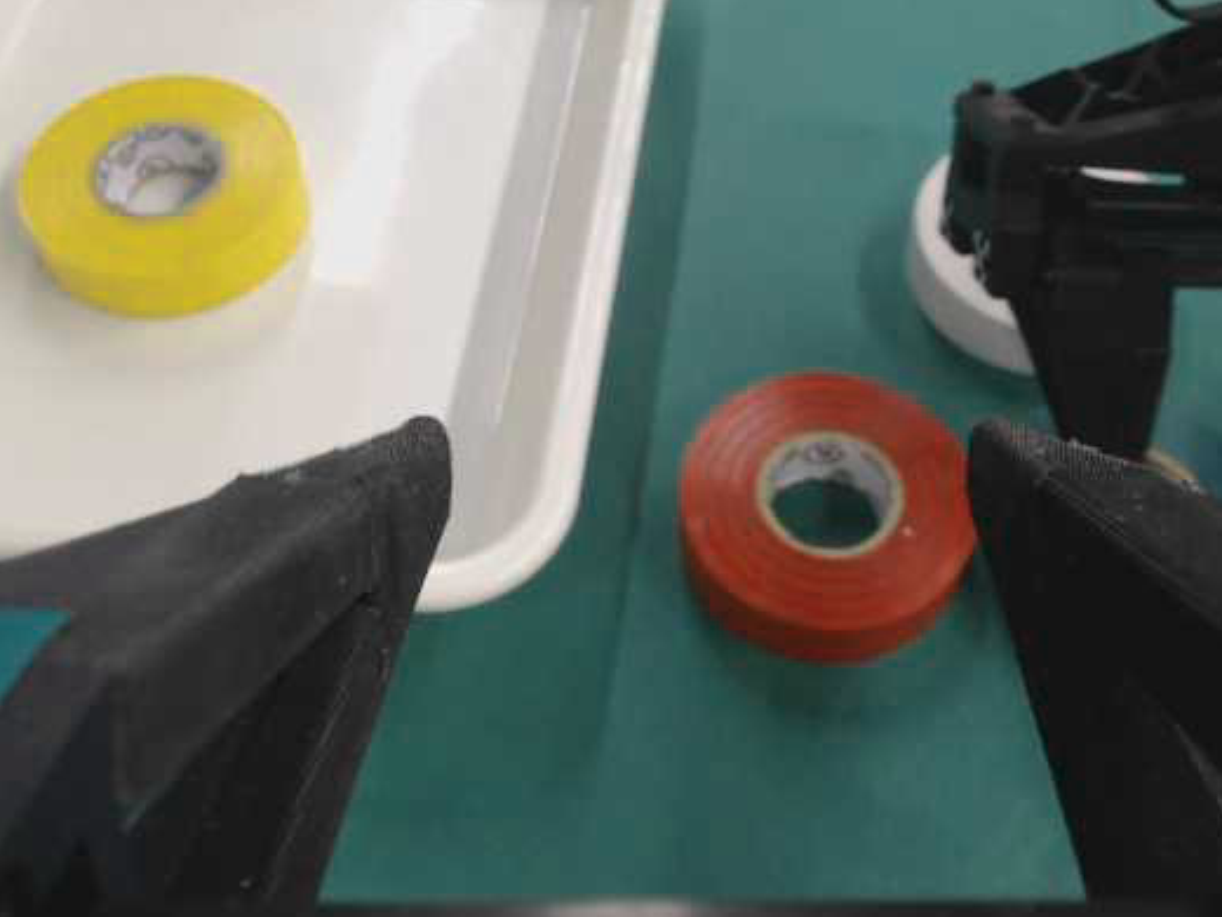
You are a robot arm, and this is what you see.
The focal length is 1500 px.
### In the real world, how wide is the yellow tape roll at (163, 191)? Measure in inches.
about 2.9 inches

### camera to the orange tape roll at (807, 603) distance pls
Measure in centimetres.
about 34.8 centimetres

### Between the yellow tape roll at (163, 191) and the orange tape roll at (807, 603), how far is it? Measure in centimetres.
about 22.0 centimetres

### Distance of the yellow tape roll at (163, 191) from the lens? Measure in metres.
about 0.425 metres

